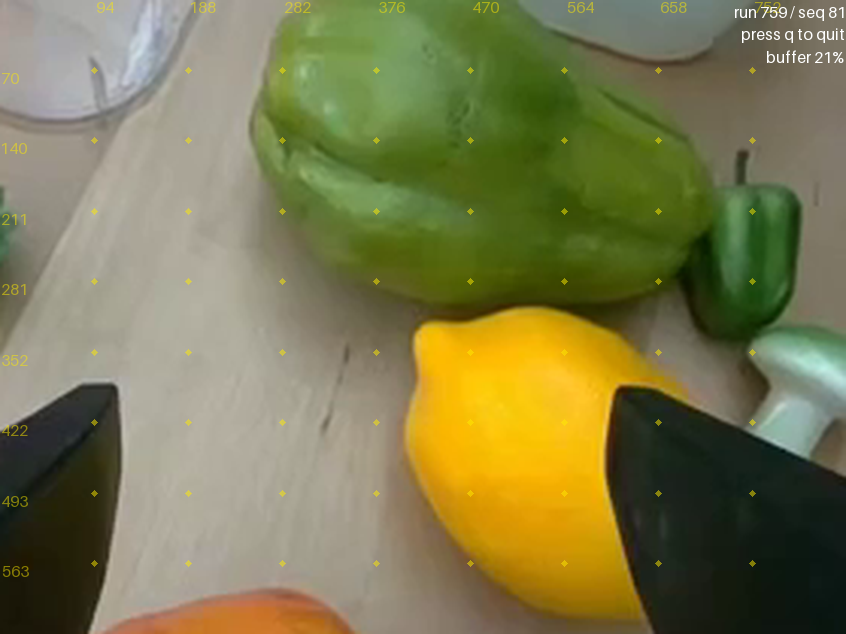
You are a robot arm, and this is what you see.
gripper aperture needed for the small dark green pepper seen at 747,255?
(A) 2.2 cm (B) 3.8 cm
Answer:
A
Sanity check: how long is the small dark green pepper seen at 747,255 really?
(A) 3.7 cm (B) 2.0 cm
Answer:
A
